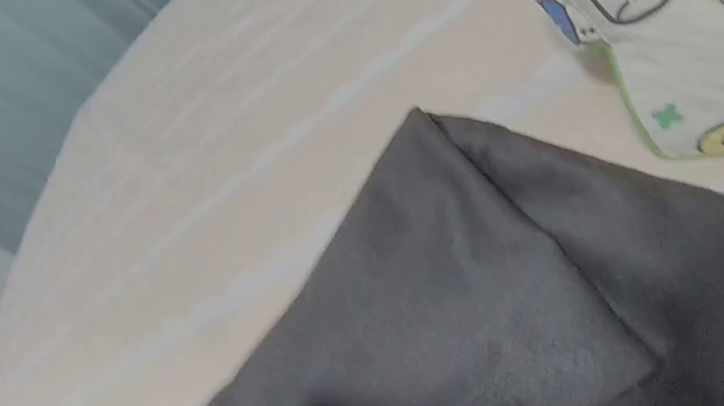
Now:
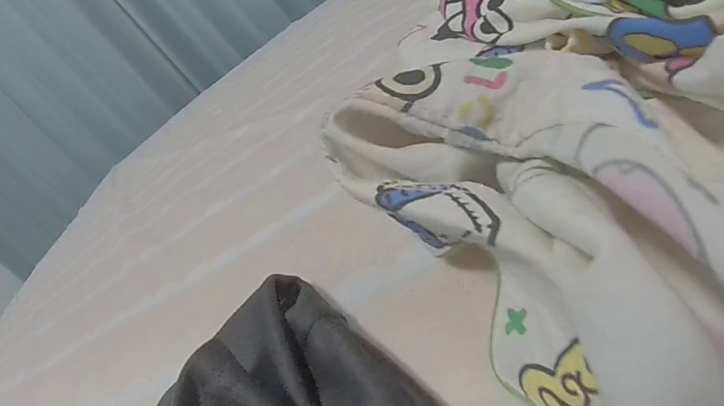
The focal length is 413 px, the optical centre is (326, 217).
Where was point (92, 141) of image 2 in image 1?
[50, 90]
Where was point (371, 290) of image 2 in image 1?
[519, 108]
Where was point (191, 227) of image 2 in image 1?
[232, 118]
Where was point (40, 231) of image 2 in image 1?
[15, 196]
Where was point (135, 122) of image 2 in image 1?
[92, 60]
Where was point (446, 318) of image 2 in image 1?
[617, 114]
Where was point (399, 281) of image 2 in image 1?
[548, 94]
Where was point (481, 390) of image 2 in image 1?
[675, 165]
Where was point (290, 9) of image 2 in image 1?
out of view
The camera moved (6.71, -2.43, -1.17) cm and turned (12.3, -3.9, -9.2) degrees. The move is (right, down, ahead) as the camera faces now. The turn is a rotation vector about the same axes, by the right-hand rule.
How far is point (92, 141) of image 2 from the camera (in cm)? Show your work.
In image 1: (50, 90)
Lens distortion: too large to triangulate
Depth ~ 165.0 cm
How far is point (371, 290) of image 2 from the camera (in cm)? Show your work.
In image 1: (519, 108)
Lens distortion: too large to triangulate
Depth ~ 15.1 cm
